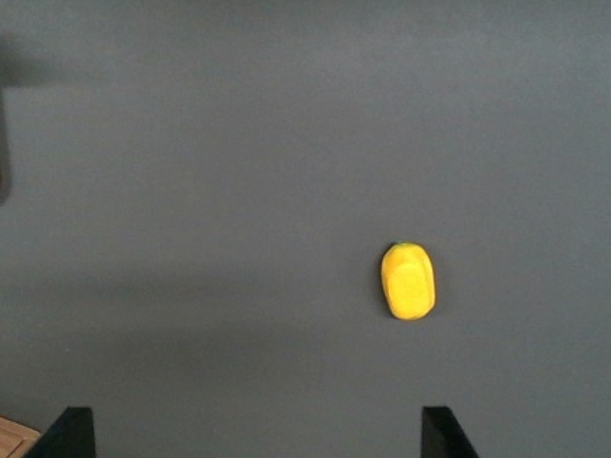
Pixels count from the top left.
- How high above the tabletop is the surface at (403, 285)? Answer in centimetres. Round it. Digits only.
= 4
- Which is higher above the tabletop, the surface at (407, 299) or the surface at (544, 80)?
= surface at (407, 299)
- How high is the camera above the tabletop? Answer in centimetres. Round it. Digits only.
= 57
